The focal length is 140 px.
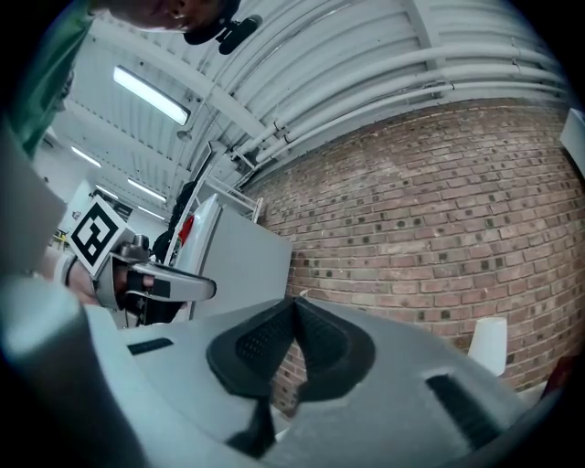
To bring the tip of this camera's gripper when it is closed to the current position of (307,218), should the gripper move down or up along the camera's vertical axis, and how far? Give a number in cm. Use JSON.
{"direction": "up", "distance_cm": 12.5}

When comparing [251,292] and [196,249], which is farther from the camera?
[251,292]

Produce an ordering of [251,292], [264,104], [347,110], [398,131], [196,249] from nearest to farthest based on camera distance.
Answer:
[196,249], [251,292], [398,131], [347,110], [264,104]

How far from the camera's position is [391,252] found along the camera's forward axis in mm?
567

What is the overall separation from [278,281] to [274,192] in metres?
0.997

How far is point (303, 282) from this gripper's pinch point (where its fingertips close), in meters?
0.757

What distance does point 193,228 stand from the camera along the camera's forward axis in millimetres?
538

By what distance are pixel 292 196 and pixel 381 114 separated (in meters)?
1.124

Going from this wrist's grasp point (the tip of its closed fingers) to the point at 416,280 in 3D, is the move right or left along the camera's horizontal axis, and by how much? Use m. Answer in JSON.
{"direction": "right", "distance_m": 0.519}

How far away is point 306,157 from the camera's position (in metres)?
1.342

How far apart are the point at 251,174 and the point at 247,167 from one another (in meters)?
0.164

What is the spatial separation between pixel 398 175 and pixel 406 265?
0.512 m

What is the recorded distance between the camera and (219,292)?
0.482 m

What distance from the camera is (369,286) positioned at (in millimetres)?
572

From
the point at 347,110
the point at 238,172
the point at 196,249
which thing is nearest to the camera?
the point at 196,249

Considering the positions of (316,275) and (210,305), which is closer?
(210,305)

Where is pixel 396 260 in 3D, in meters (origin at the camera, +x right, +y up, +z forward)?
(0.460, -0.143, 0.541)

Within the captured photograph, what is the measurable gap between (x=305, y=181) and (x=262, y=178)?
0.885 metres

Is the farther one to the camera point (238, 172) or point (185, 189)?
point (238, 172)

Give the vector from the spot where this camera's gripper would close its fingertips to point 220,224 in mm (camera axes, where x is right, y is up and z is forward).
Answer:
(-302, 71, 422)

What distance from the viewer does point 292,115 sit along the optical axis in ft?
3.249

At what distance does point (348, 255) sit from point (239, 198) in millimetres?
1057

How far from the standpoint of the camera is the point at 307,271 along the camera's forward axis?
0.821 m

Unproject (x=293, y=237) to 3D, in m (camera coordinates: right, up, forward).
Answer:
(-0.012, -0.062, 1.009)

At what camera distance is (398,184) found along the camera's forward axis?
65.4 cm

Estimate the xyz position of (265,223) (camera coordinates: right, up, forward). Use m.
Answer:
(-0.292, 0.052, 1.323)

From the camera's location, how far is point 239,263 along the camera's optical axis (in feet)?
1.878
